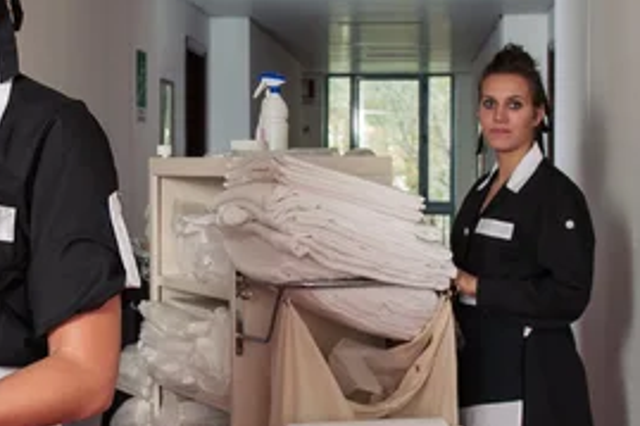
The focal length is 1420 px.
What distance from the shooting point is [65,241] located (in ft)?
4.65

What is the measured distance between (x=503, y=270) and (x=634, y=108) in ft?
2.47

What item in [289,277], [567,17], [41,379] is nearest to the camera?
[41,379]

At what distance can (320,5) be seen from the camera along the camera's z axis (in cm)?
964

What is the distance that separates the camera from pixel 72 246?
4.66ft

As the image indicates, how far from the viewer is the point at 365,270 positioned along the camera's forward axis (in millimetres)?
2940

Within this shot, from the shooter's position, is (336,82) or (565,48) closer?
(565,48)

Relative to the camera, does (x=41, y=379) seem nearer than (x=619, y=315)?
Yes

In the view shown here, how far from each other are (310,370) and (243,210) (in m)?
0.36

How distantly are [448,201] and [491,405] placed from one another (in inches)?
570

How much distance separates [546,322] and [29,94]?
1.93 metres

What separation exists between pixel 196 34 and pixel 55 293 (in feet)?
27.8

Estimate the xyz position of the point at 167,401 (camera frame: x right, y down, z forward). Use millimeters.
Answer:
(-390, 482, 3607)

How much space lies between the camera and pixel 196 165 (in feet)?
11.4

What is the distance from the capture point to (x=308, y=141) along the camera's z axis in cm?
1580

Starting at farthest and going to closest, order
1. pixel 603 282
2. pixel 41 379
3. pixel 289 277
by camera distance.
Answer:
pixel 603 282, pixel 289 277, pixel 41 379

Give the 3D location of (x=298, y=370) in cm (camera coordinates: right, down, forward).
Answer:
(-4, 33, 294)

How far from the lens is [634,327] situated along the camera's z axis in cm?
371

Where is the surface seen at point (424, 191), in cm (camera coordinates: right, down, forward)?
(128, -26, 1764)

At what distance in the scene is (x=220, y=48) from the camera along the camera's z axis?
10365 millimetres

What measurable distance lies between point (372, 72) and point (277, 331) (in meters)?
14.1

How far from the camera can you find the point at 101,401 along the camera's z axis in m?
1.44
